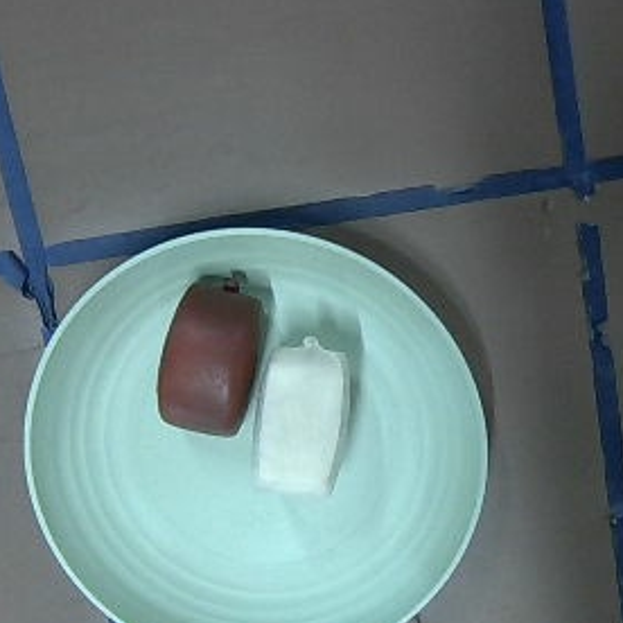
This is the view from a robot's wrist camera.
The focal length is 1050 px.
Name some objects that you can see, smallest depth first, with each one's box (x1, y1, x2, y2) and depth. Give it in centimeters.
1. dark red plastic object: [158, 278, 262, 436], 42.5 cm
2. white plastic object: [255, 336, 350, 497], 42.8 cm

